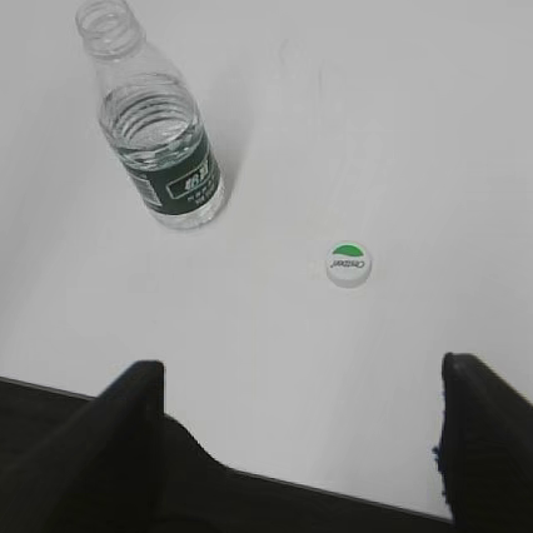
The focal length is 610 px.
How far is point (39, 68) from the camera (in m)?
0.537
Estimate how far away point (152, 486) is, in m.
0.112
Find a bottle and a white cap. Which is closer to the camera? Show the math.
Bottle: pixel (149, 115), depth ≈ 35.6 cm
White cap: pixel (349, 263), depth ≈ 42.1 cm
Compare the depths: 35.6 < 42.1
Closer: bottle
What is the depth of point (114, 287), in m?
0.437
